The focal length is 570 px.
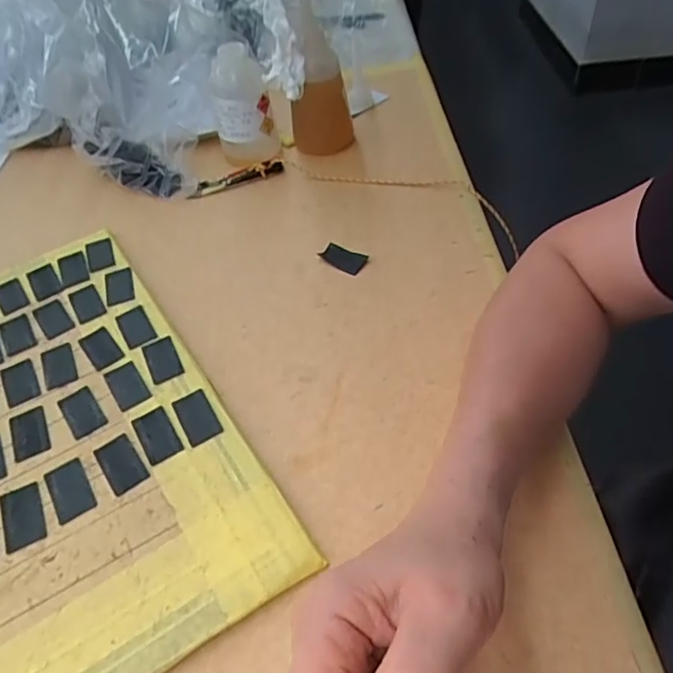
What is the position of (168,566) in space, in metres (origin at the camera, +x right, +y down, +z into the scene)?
(-0.096, 0.131, 0.326)

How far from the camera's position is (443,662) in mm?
182

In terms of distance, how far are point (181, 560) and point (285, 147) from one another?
1.566 feet

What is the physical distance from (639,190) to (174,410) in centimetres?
32.9

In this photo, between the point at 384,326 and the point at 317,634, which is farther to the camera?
the point at 384,326

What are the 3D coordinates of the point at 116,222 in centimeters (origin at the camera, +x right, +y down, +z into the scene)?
(-21.8, -11.3, 56.5)

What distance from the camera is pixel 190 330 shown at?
18.16 inches

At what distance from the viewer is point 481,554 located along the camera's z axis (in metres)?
0.23

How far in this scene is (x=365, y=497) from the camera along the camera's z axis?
352 millimetres

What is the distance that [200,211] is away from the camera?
57.5 centimetres

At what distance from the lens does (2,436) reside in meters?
0.40

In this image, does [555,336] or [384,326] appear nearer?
[555,336]

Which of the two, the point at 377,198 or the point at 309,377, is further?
the point at 377,198

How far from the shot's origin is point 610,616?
0.29 metres

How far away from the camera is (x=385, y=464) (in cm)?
36.6

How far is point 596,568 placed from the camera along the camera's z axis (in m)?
0.30

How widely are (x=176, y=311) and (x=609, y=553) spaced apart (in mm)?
355

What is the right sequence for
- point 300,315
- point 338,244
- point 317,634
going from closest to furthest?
point 317,634 < point 300,315 < point 338,244

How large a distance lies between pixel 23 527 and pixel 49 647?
3.08 inches

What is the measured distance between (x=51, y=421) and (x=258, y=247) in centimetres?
22.8

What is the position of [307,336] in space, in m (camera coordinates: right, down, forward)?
(-0.023, 0.000, 0.449)

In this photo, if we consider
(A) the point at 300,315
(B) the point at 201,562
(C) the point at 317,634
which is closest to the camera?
(C) the point at 317,634

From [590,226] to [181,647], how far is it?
1.115 ft
